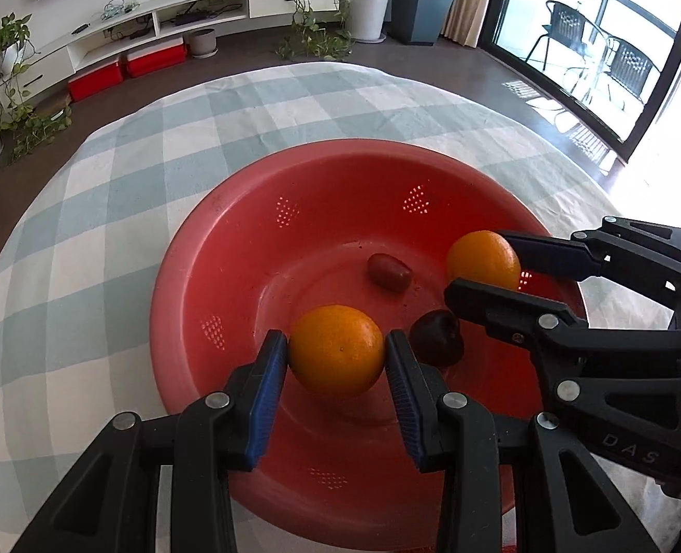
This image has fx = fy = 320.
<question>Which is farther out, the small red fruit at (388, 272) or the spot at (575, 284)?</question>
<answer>small red fruit at (388, 272)</answer>
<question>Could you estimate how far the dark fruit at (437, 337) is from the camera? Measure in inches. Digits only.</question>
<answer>5.9</answer>
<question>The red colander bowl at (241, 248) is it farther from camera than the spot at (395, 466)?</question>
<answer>Yes</answer>
